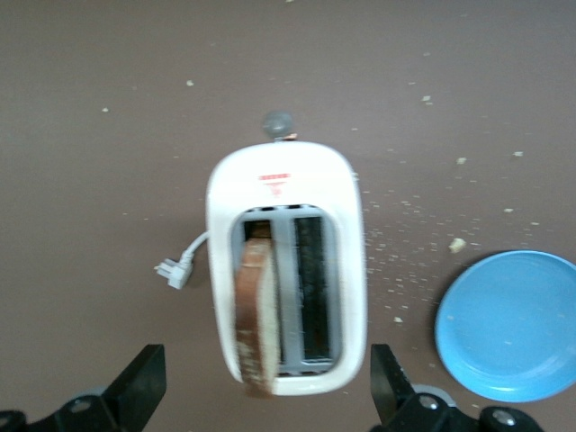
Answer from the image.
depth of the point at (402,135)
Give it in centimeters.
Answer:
That's 42.3 cm.
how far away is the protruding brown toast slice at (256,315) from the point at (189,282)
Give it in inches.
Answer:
roughly 10.5 in
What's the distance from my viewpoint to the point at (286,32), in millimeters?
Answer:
It's roughly 413 mm from the lens.
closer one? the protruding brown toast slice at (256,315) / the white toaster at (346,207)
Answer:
The protruding brown toast slice is closer.
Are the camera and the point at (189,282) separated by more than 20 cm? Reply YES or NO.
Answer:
YES
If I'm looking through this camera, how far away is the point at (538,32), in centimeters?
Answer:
Looks like 39.8 cm.
